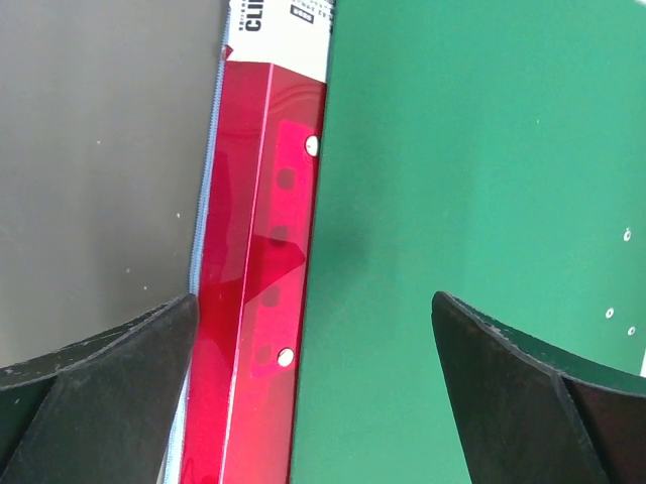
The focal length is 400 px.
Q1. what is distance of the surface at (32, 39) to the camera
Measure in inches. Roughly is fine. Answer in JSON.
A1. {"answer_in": 4}

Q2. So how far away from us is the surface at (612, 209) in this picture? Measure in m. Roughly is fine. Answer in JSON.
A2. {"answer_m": 0.24}

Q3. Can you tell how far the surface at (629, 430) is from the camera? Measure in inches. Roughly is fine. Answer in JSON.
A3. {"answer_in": 2}

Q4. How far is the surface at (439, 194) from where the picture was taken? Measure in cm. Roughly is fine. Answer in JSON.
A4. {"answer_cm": 18}

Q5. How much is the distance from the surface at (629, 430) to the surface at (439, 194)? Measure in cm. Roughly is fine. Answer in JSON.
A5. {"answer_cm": 14}

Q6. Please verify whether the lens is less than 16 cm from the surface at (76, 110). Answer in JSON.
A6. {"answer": true}

